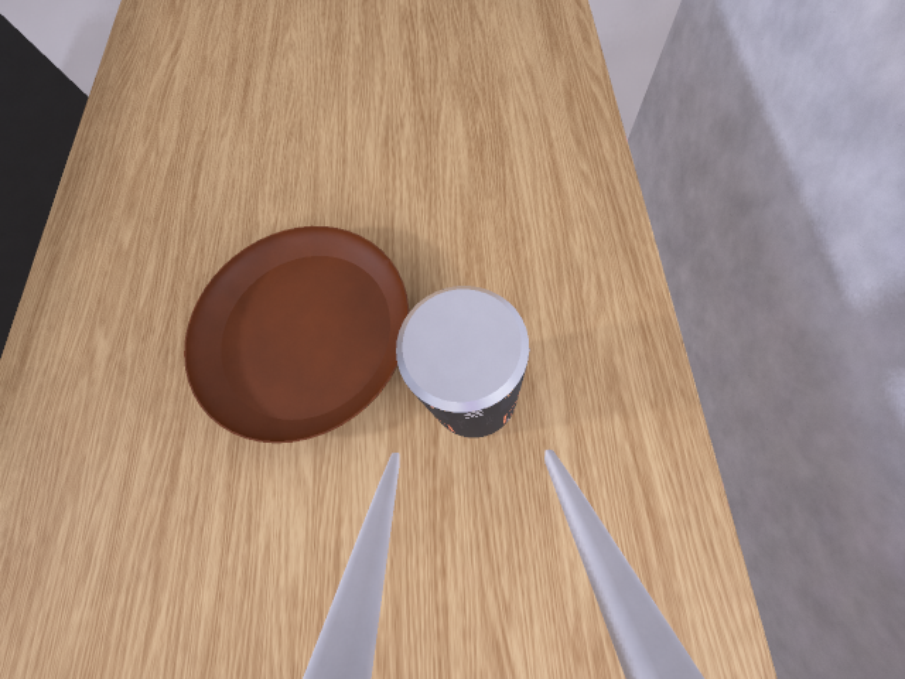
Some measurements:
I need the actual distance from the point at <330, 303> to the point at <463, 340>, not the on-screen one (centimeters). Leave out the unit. 18.6
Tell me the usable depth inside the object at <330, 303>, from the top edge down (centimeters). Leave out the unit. 1.7
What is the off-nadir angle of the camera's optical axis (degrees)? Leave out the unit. 20
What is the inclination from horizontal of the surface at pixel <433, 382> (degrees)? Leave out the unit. 0
